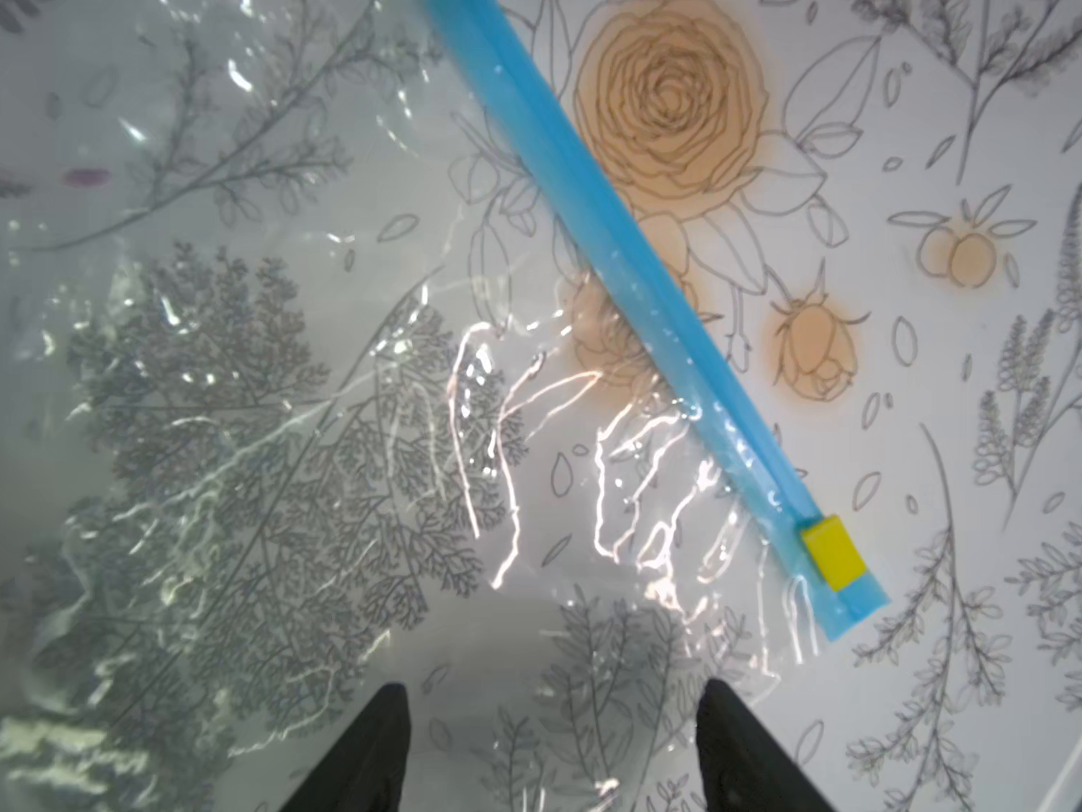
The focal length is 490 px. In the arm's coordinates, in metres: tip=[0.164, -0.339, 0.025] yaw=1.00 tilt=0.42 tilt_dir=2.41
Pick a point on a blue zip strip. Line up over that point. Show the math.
Blue zip strip: pixel (507, 82)
Where the gripper would land: (543, 674)
Offset right in the image ≈ -0.006 m
Offset up in the image ≈ 0.114 m
Image right, in the arm's axes = (cos(yaw), sin(yaw)) = (cos(1.00), sin(1.00)) = (0.540, 0.841)
Image up, in the arm's axes = (-sin(yaw), cos(yaw)) = (-0.841, 0.540)
Move = offset right * image right + offset up * image up = -0.006 * (0.540, 0.841) + 0.114 * (-0.841, 0.540) = (-0.099, 0.057) m
Target = tip + move = (0.164, -0.339) + (-0.099, 0.057) = (0.065, -0.282) m
Distance to move = sqrt((-0.099)^2 + 0.057^2) = 0.114 m
Lined up to begin with (within 0.02 m)? 0.114 >= 0.02, so no
